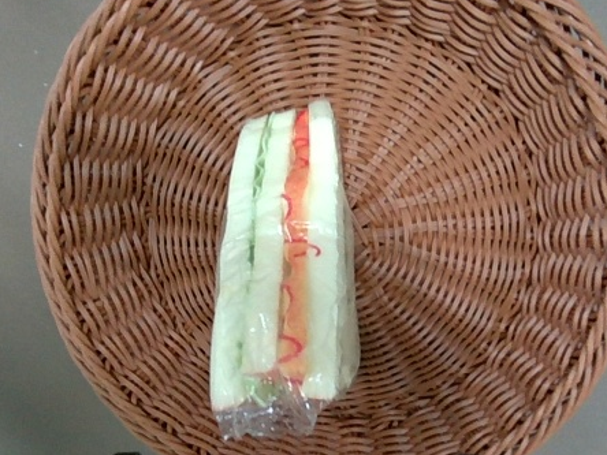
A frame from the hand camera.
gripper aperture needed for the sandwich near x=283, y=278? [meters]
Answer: About 0.058 m.
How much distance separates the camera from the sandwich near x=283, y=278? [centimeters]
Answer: About 20.8 cm.
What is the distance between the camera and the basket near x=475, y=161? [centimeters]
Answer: About 27.2 cm.
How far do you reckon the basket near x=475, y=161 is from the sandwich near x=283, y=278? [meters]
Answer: About 0.127 m.
